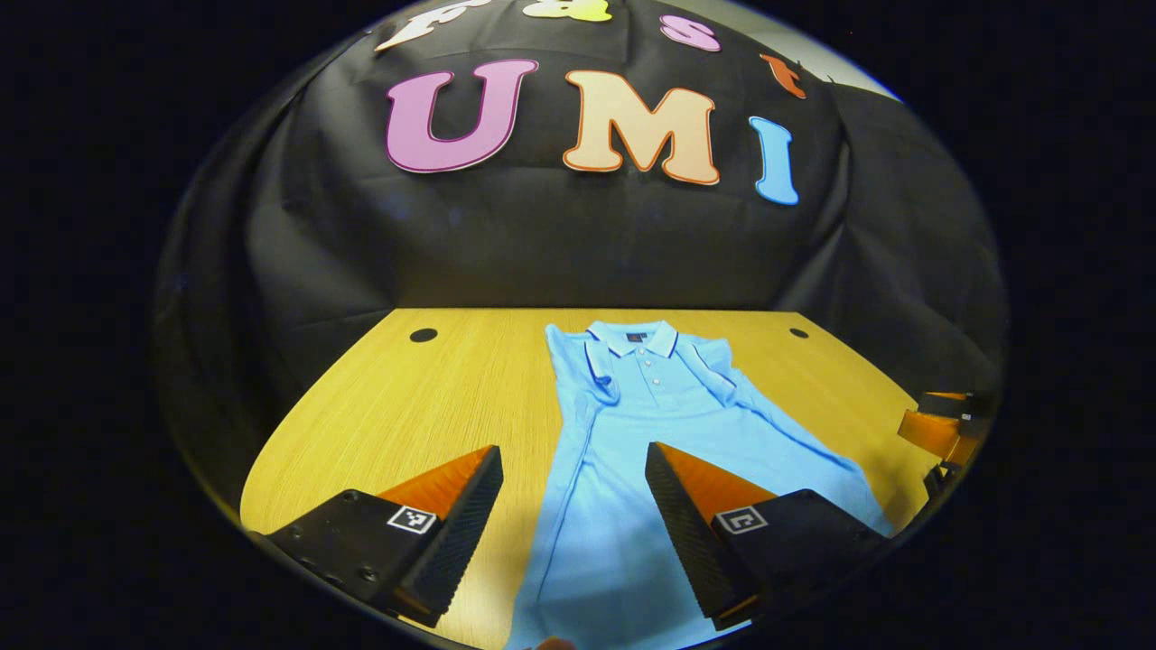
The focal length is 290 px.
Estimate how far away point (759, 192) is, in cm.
49.6
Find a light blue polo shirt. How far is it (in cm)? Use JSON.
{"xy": [652, 386], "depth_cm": 37.3}
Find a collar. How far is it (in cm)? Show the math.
Pixel: (608, 332)
Endpoints: (595, 338), (676, 338)
Span in pixels = 676 - 595 = 81 px
Physical span: about 14.5 cm
Distance from the camera = focal length * physical span / span in pixels = 290 * 14.5 / 81 = 51.9 cm
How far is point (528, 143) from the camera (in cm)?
41.6
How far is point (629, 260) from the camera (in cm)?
56.2
